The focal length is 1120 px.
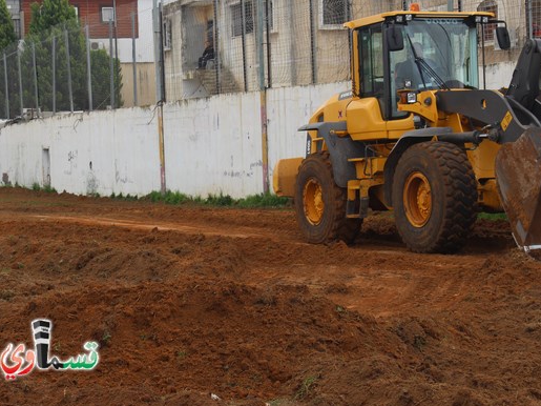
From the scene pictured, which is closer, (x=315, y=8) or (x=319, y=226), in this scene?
(x=319, y=226)

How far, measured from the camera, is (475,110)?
12706mm

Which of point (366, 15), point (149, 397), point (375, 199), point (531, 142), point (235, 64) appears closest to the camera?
point (149, 397)

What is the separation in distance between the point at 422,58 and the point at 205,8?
11727 millimetres

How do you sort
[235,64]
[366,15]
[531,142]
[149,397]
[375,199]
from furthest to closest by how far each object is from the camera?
[235,64] > [366,15] > [375,199] > [531,142] > [149,397]

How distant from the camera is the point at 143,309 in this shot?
8.26m

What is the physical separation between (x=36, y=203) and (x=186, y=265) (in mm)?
16409

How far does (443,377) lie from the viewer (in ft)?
23.3

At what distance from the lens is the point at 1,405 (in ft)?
21.6

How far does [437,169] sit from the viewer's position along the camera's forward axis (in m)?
12.5

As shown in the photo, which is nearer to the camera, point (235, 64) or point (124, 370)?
point (124, 370)

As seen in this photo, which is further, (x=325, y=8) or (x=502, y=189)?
(x=325, y=8)

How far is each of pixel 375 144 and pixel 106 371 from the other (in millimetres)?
7639

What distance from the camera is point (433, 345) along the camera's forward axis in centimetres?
816

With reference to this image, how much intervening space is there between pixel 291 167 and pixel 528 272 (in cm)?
566

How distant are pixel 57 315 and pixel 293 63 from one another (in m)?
13.6

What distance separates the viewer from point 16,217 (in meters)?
23.0

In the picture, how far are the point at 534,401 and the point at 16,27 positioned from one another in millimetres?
58714

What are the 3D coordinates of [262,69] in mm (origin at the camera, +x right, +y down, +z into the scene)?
(-165, -2609, 22073)

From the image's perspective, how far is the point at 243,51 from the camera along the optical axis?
75.5 feet

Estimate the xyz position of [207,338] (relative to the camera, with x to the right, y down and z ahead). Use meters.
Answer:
(-0.44, 0.95, 7.87)

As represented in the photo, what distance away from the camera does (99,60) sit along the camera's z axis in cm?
2986

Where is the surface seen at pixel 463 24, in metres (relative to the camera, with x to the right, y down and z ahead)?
(2.43, -2.23, 14.17)
